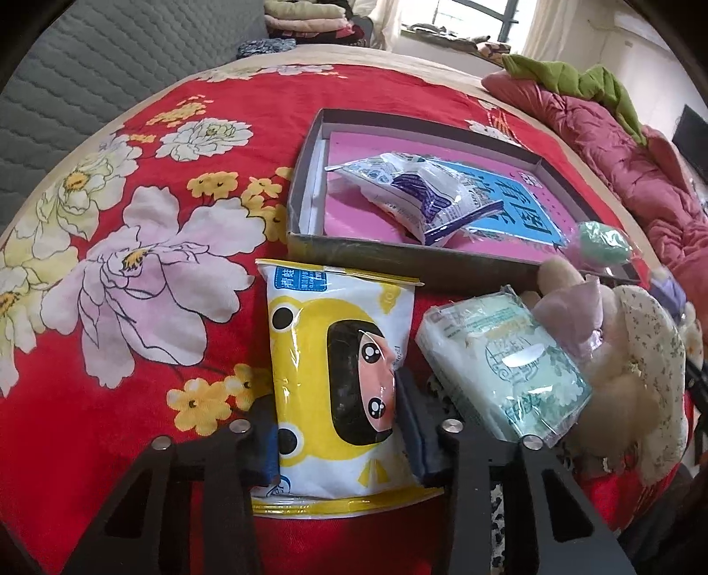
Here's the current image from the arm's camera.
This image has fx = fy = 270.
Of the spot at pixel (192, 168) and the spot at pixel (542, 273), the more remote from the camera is the spot at pixel (192, 168).
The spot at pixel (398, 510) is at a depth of 8.5 cm.
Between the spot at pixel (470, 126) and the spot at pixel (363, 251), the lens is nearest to the spot at pixel (363, 251).
